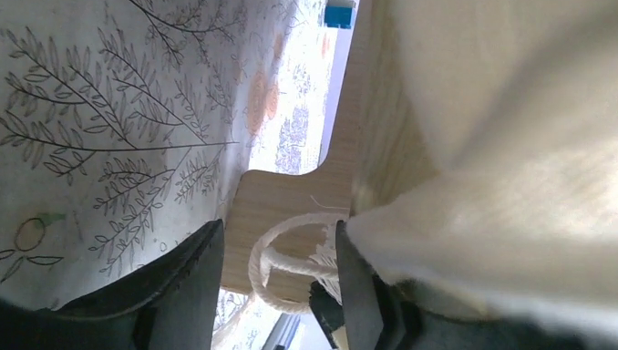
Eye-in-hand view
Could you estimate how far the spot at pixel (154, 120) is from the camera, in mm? 136
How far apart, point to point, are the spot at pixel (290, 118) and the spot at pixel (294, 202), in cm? 15.3
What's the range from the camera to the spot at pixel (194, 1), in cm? 15.2
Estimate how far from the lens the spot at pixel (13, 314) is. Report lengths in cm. 3.7
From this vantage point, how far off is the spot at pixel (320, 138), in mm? 599
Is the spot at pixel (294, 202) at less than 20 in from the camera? yes
